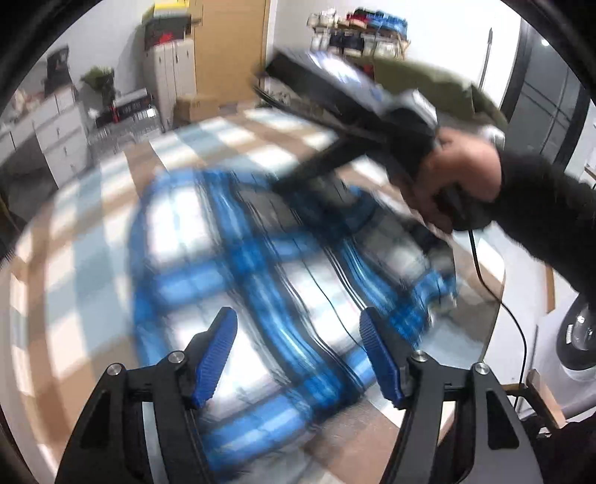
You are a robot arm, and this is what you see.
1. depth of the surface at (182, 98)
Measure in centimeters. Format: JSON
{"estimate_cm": 96}
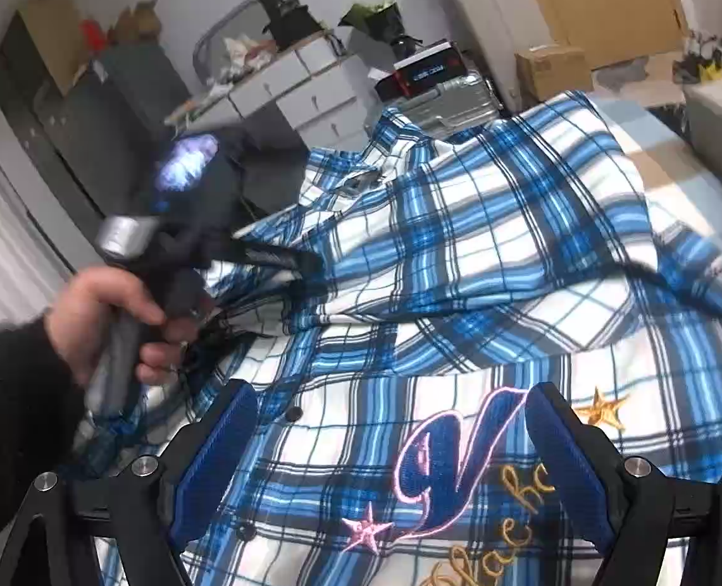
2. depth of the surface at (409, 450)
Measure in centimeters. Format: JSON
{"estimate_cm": 17}
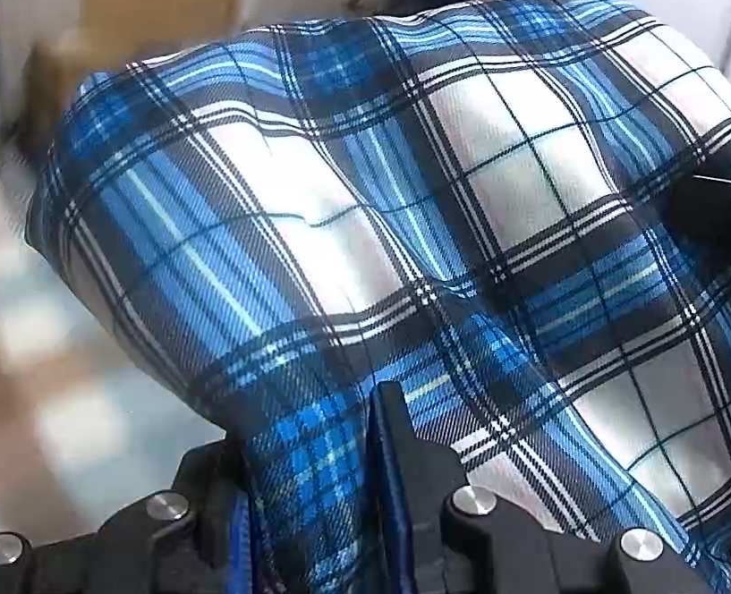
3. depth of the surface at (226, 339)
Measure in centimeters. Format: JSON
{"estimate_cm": 11}
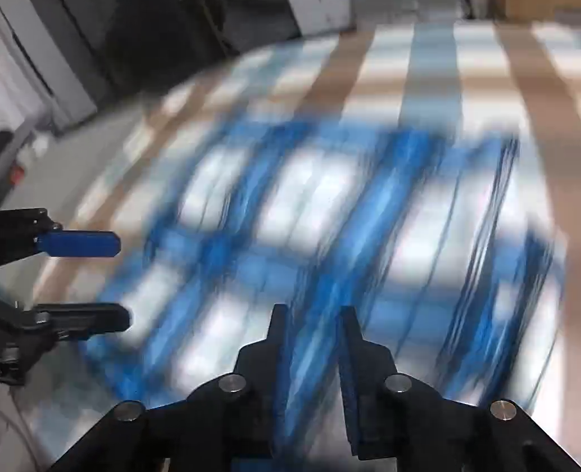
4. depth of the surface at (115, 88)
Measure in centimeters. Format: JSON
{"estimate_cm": 206}
